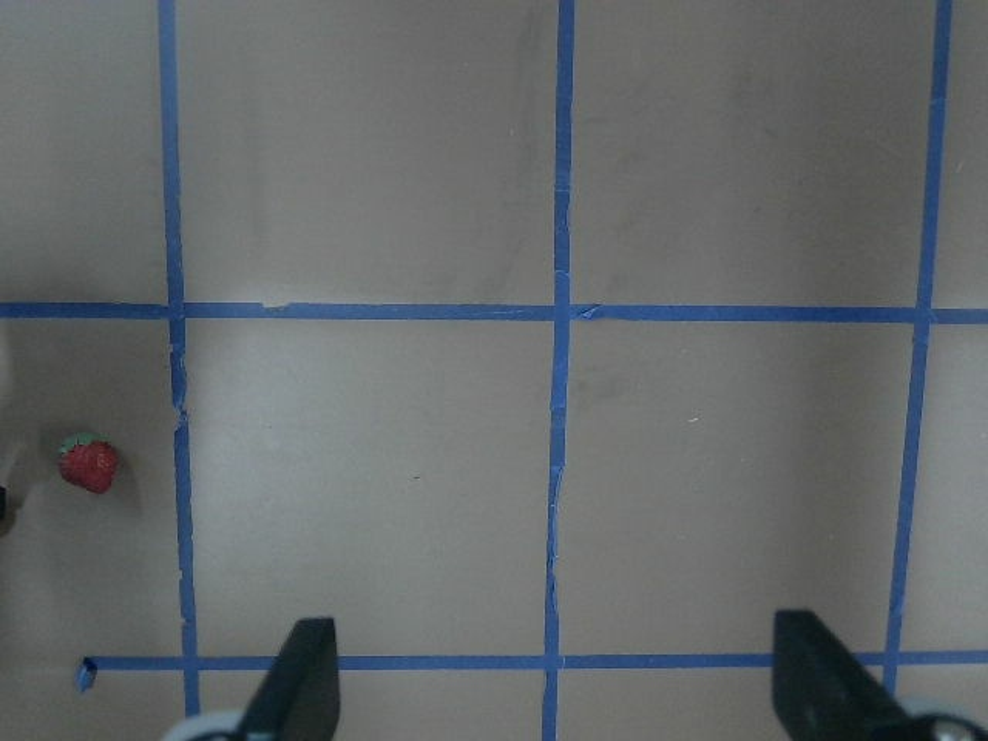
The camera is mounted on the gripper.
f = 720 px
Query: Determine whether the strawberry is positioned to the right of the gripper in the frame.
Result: No
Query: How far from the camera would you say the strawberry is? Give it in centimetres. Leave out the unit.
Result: 43.1
